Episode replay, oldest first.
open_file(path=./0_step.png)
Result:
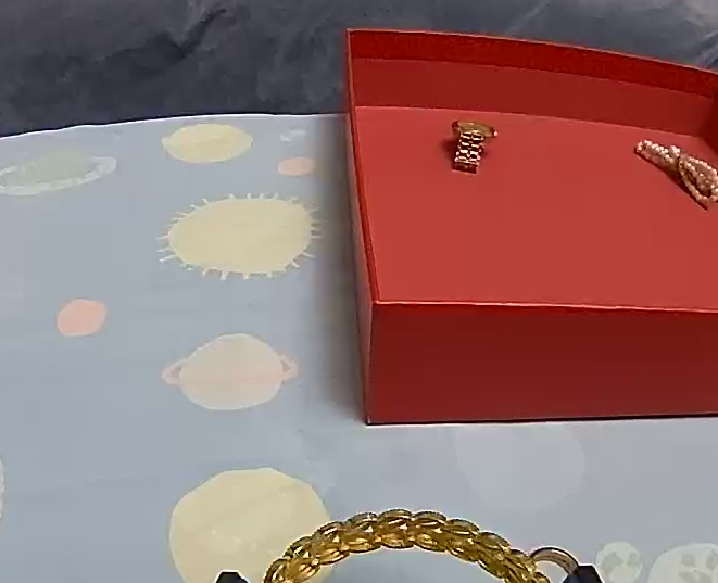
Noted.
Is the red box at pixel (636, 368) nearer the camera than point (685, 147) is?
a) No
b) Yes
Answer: b) Yes
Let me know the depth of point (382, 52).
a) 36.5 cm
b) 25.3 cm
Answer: a) 36.5 cm
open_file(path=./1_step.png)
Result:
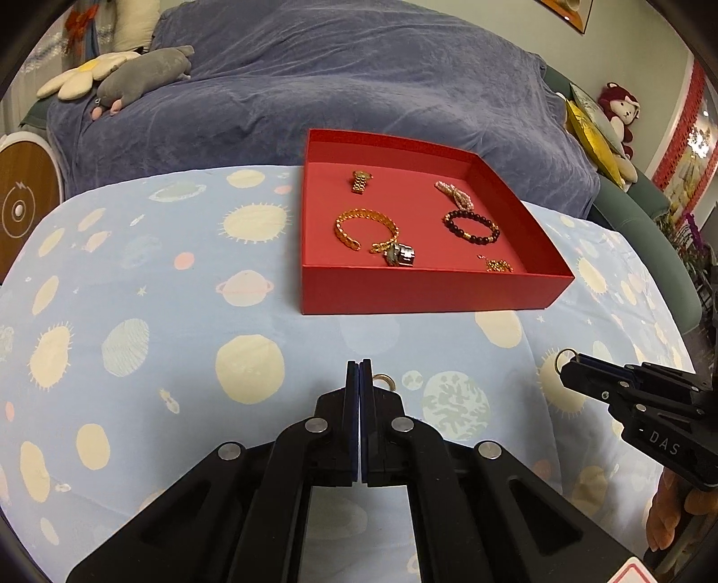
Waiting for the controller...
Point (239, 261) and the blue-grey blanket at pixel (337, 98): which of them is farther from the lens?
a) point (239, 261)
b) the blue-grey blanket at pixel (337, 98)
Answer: b) the blue-grey blanket at pixel (337, 98)
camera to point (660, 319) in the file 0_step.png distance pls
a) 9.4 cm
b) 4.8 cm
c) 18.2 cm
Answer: c) 18.2 cm
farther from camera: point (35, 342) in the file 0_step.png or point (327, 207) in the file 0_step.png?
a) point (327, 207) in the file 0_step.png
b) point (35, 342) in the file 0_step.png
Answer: a) point (327, 207) in the file 0_step.png
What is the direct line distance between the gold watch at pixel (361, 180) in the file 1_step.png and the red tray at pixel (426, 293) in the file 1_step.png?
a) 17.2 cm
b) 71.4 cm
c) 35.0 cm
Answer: a) 17.2 cm
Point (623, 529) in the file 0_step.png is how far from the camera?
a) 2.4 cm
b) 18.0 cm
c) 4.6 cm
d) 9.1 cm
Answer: b) 18.0 cm
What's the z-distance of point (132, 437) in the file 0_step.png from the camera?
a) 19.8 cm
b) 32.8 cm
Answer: a) 19.8 cm
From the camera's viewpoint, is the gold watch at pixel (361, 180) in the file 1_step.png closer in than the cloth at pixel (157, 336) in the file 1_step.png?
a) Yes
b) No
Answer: b) No
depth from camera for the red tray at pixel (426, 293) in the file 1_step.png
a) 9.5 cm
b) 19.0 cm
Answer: b) 19.0 cm
